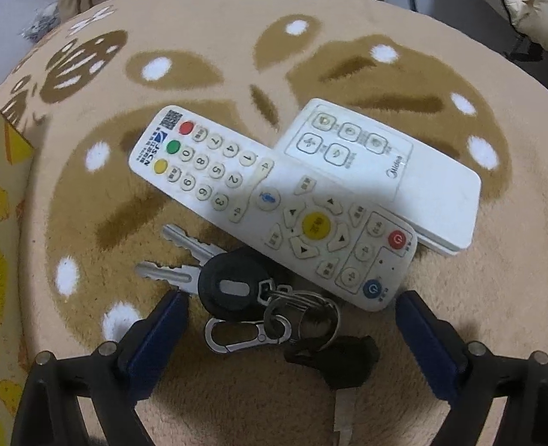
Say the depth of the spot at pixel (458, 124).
Roughly 140 millimetres
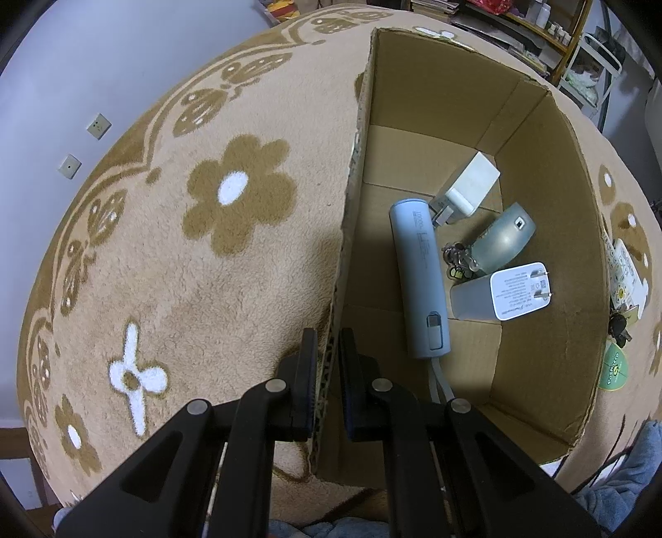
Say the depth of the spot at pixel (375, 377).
Roughly 85 millimetres
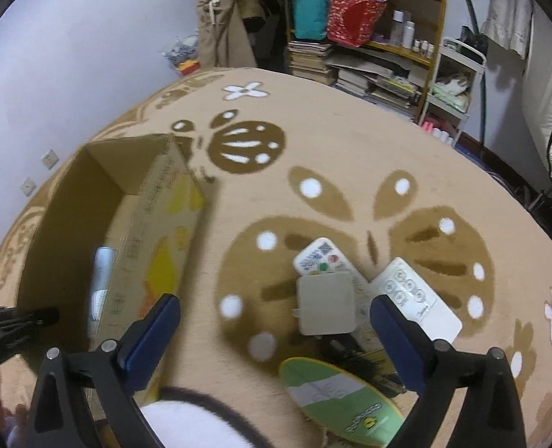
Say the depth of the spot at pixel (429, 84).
Roughly 653 millimetres
